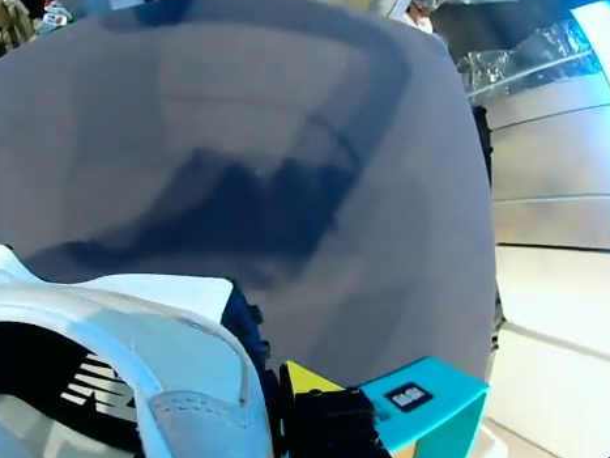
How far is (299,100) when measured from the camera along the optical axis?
13.59 inches

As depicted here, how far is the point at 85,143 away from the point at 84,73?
0.376 feet

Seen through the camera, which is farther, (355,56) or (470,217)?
(470,217)

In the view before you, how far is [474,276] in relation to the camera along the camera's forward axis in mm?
464

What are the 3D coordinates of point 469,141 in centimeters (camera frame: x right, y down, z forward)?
(34.4, -18.4, 47.8)

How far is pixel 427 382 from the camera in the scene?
1.099 feet

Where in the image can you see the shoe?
[109,329]

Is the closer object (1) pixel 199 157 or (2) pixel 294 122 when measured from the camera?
(1) pixel 199 157

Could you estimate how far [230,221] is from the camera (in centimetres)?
30.7

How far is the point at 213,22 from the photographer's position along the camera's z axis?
307mm

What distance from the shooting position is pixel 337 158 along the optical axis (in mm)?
360

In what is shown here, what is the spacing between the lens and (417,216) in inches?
16.04

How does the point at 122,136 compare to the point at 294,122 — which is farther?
the point at 294,122

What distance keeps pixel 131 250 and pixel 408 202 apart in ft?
1.254

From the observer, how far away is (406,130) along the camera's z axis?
0.410 meters

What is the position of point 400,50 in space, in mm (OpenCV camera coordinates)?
(195, -342, 428)

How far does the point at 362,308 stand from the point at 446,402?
0.600 feet

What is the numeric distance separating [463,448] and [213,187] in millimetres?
560
